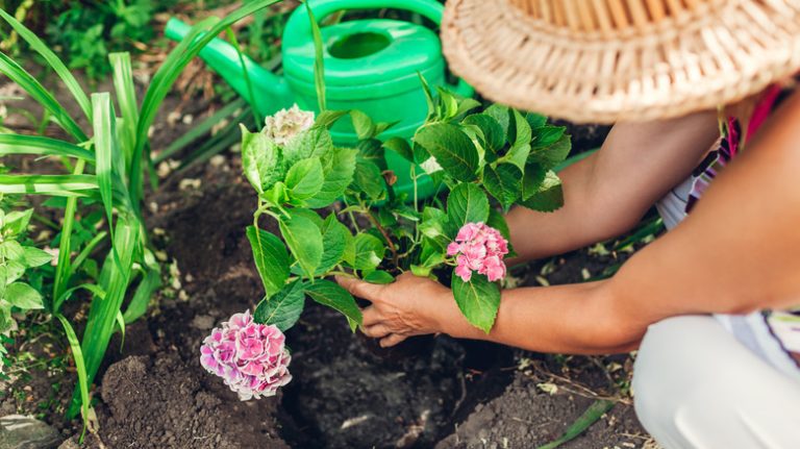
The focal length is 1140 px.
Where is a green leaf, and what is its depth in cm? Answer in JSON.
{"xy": [104, 148], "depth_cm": 134.8}
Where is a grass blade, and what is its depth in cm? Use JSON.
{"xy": [110, 302], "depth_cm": 137.4}
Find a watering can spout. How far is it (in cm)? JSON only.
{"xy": [235, 73], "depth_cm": 155.4}
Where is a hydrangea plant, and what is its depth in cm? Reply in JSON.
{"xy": [389, 216], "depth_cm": 134.6}
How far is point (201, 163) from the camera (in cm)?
173.5
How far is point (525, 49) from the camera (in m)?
1.009
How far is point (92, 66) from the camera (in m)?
1.824
